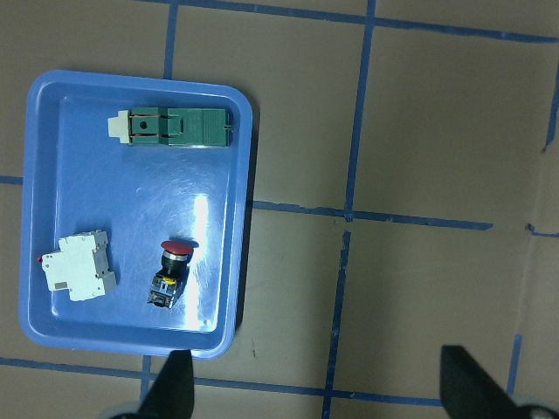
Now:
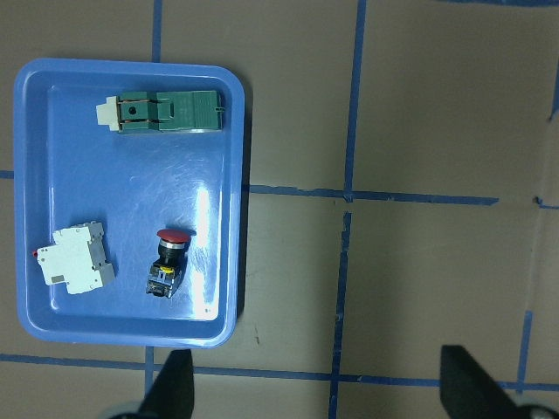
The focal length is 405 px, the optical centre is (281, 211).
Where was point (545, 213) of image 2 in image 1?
[537, 240]
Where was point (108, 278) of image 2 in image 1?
[110, 287]
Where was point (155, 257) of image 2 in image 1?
[158, 267]
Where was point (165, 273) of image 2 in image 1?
[167, 284]
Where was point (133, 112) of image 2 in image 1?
[143, 126]
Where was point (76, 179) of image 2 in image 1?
[84, 188]
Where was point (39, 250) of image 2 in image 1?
[44, 257]
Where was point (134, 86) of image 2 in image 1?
[145, 101]
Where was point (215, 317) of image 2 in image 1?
[214, 328]
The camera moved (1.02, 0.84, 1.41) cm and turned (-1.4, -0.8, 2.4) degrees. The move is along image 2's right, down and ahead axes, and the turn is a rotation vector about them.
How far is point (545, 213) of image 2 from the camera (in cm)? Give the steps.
In image 1: (537, 240)
Lens distortion: small
With the camera's turn undone = (537, 240) rotated by (1.4, 0.8, -2.4) degrees = (545, 219)
Parallax in y = 219 - 213 = 6 px, too small to triangulate
Estimated depth ≈ 49.9 cm
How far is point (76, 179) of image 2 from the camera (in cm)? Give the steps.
In image 1: (84, 188)
Lens distortion: small
With the camera's turn undone = (84, 188) rotated by (1.4, 0.8, -2.4) degrees = (90, 186)
Parallax in x = 90 - 76 = 14 px
Pixels from centre = 90 - 281 = -191 px
Depth = (focal length * move right - pixels from centre * move ahead) / parallax = (405 * 1.02 - (-191) * 1.41) / 14 = (413.1 - (-269.31)) / 14 = 682.41 / 14 = 48.7 cm
